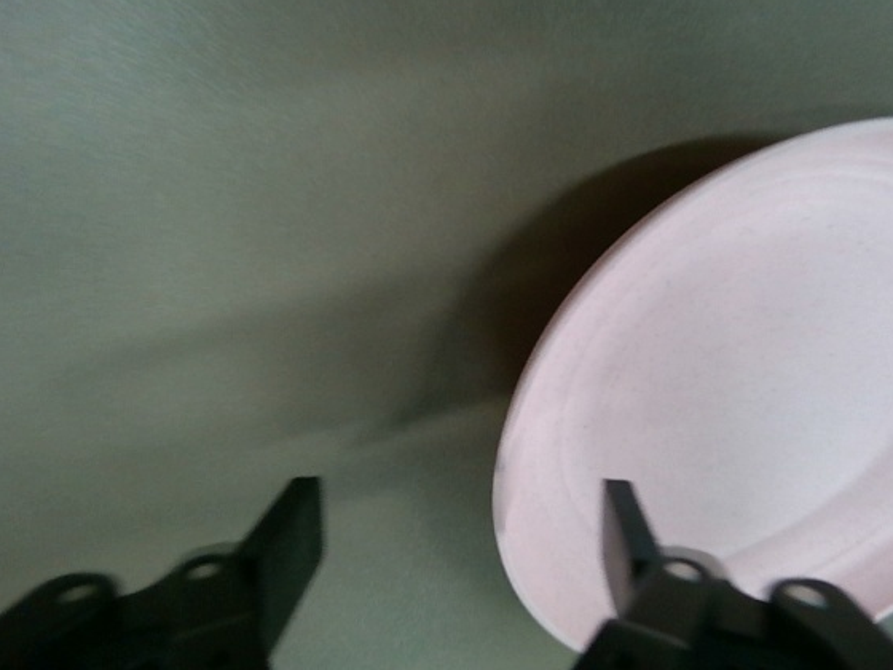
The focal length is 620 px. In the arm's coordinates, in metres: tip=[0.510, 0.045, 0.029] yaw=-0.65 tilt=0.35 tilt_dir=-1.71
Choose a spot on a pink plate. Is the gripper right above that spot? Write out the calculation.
Pink plate: pixel (778, 358)
Spot straight below the gripper: (447, 453)
Error right in the image ≈ 0.108 m
Error up in the image ≈ 0.023 m
Image right, in the arm's axes = (cos(yaw), sin(yaw)) = (cos(-0.65), sin(-0.65)) = (0.796, -0.605)
Image up, in the arm's axes = (-sin(yaw), cos(yaw)) = (0.605, 0.796)
Move = error right · image right + error up · image up = 0.108 · (0.796, -0.605) + 0.023 · (0.605, 0.796) = (0.100, -0.047) m
New position = tip + move = (0.510, 0.045) + (0.100, -0.047) = (0.610, -0.002) m
Distance to move = √(0.100² + (-0.047)²) = 0.110 m
Lined up (within 0.02 m)? 0.110 ≥ 0.02, so no
